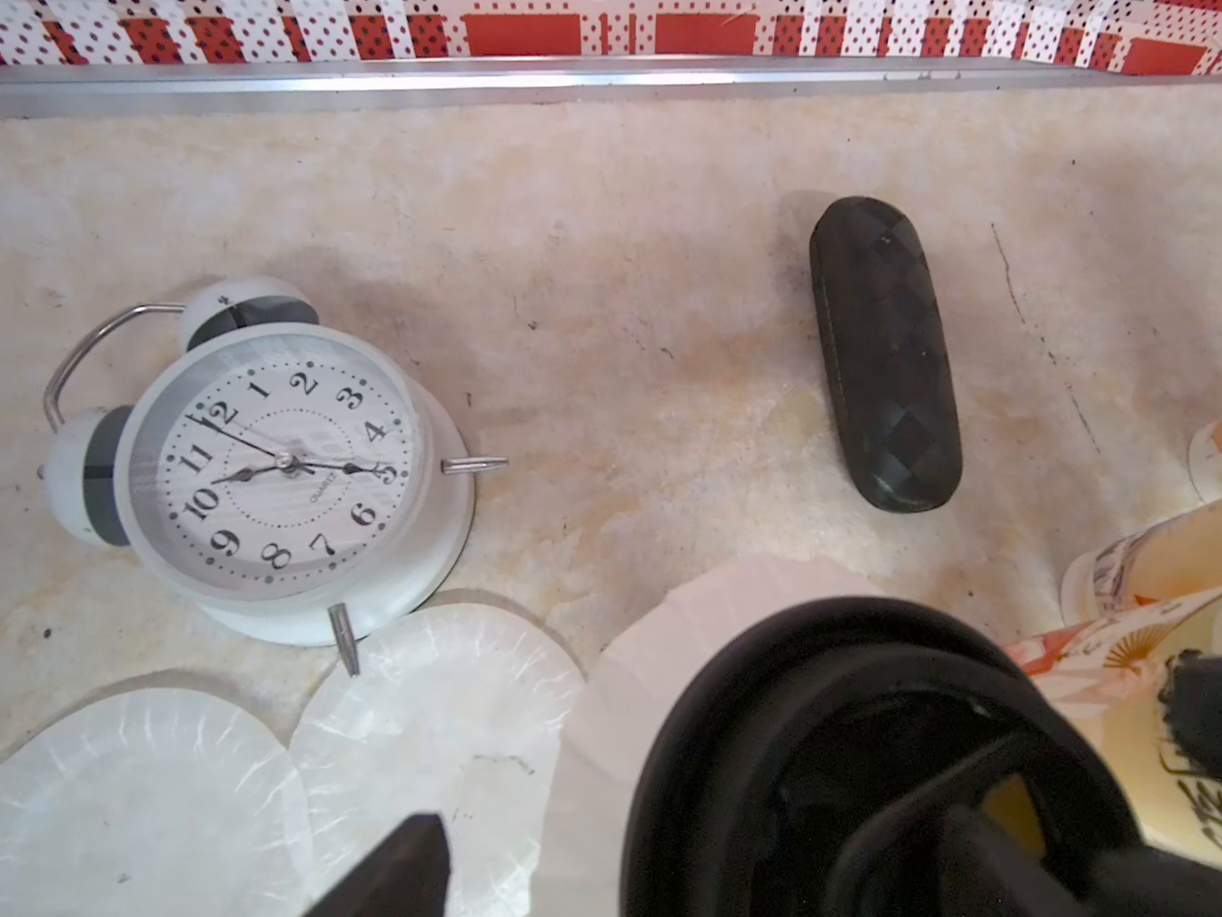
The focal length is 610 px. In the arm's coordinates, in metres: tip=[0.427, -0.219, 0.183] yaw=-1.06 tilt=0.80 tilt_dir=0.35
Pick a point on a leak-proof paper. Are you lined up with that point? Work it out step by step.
Leak-proof paper: pixel (686, 641)
Going straight down, the gripper lands at: (689, 845)
Error right in the picture ~ -0.001 m
Error up in the picture ~ 0.029 m
Picture right, in the arm's axes = (cos(yaw), sin(yaw)) = (cos(-1.06), sin(-1.06)) = (0.489, -0.872)
Picture up, in the arm's axes = (-sin(yaw), cos(yaw)) = (0.872, 0.489)
Move = error right * picture right + error up * picture up = -0.001 * (0.489, -0.872) + 0.029 * (0.872, 0.489) = (0.025, 0.015) m
New position = tip + move = (0.427, -0.219) + (0.025, 0.015) = (0.452, -0.204) m
Length of the move = sqrt(0.025**2 + 0.015**2) = 0.029 m
Lined up (within 0.02 m)? 0.029 >= 0.02, so no
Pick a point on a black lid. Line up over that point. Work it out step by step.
Black lid: pixel (714, 734)
Going straight down, the gripper lands at: (689, 845)
Error right in the picture ~ 0.003 m
Error up in the picture ~ 0.016 m
Picture right, in the arm's axes = (cos(yaw), sin(yaw)) = (cos(-1.06), sin(-1.06)) = (0.489, -0.872)
Picture up, in the arm's axes = (-sin(yaw), cos(yaw)) = (0.872, 0.489)
Move = error right * picture right + error up * picture up = 0.003 * (0.489, -0.872) + 0.016 * (0.872, 0.489) = (0.015, 0.005) m
New position = tip + move = (0.427, -0.219) + (0.015, 0.005) = (0.442, -0.214) m
Length of the move = sqrt(0.015**2 + 0.005**2) = 0.016 m
Already lined up (within 0.02 m)? 0.016 < 0.02, so yes
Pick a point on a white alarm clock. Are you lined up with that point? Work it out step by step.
White alarm clock: pixel (278, 471)
Going straight down, the gripper lands at: (689, 845)
Error right in the picture ~ -0.132 m
Error up in the picture ~ 0.099 m
Picture right, in the arm's axes = (cos(yaw), sin(yaw)) = (cos(-1.06), sin(-1.06)) = (0.489, -0.872)
Picture up, in the arm's axes = (-sin(yaw), cos(yaw)) = (0.872, 0.489)
Move = error right * picture right + error up * picture up = -0.132 * (0.489, -0.872) + 0.099 * (0.872, 0.489) = (0.022, 0.164) m
New position = tip + move = (0.427, -0.219) + (0.022, 0.164) = (0.449, -0.055) m
Length of the move = sqrt(0.022**2 + 0.164**2) = 0.165 m
Lined up (within 0.02 m)? 0.165 >= 0.02, so no
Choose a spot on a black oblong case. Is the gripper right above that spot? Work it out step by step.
Black oblong case: pixel (884, 357)
Going straight down, the gripper lands at: (689, 845)
Error right in the picture ~ 0.119 m
Error up in the picture ~ 0.171 m
Picture right, in the arm's axes = (cos(yaw), sin(yaw)) = (cos(-1.06), sin(-1.06)) = (0.489, -0.872)
Picture up, in the arm's axes = (-sin(yaw), cos(yaw)) = (0.872, 0.489)
Move = error right * picture right + error up * picture up = 0.119 * (0.489, -0.872) + 0.171 * (0.872, 0.489) = (0.207, -0.020) m
New position = tip + move = (0.427, -0.219) + (0.207, -0.020) = (0.634, -0.239) m
Length of the move = sqrt(0.207**2 + (-0.020)**2) = 0.208 m
Lined up (within 0.02 m)? 0.208 >= 0.02, so no
